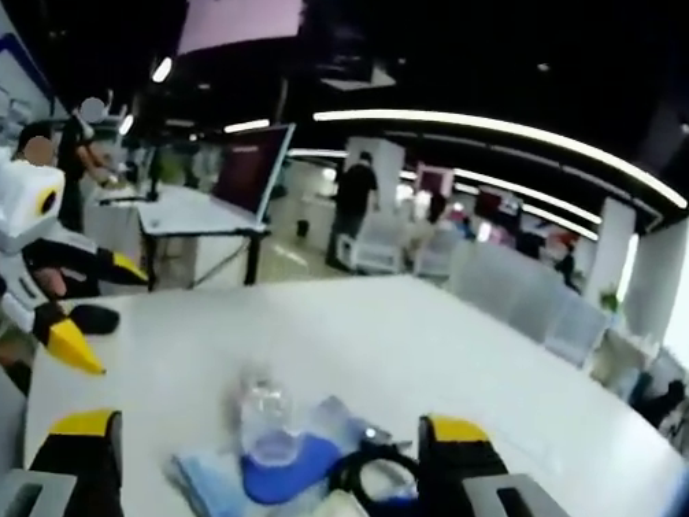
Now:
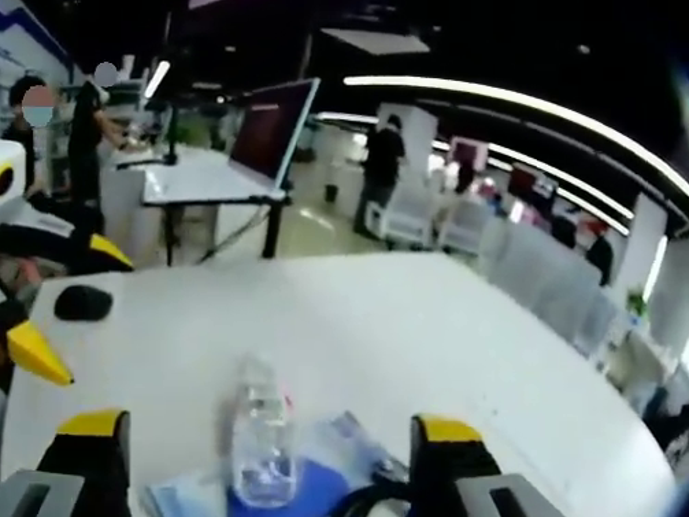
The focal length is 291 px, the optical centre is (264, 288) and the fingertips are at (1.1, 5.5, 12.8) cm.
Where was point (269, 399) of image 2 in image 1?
[272, 381]
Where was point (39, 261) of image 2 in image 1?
[66, 272]
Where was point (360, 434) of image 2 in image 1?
[345, 411]
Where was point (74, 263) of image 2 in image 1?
[97, 277]
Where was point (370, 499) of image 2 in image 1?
[361, 459]
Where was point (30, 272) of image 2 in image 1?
[57, 282]
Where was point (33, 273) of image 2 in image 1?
[59, 284]
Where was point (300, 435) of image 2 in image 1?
[296, 415]
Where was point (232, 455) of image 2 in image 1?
[241, 432]
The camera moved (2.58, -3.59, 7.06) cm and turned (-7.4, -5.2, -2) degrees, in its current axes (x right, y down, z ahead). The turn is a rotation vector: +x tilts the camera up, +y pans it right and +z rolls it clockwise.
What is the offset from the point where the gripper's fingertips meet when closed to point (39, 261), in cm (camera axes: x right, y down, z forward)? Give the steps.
Match in image 1: (66, 272)
Lens distortion: too large to triangulate
Estimated depth ≈ 19.8 cm
Right of the camera ≈ -19.8 cm
Down from the camera ≈ -2.4 cm
Offset = (right, down, depth) - fingertips = (-19.8, -2.4, 19.8) - (1.1, 5.5, 12.8) = (-20.9, -7.9, 7.0) cm
If I closed now, would that point be between the fingertips? no
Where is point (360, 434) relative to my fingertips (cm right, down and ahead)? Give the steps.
Match in image 1: (345, 411)
Lens distortion: too large to triangulate
Estimated depth ≈ 25.3 cm
Right of the camera ≈ 9.6 cm
Down from the camera ≈ 14.5 cm
Offset = (right, down, depth) - fingertips = (9.6, 14.5, 25.3) - (1.1, 5.5, 12.8) = (8.5, 9.0, 12.5) cm
If I closed now, would that point be between the fingertips? no
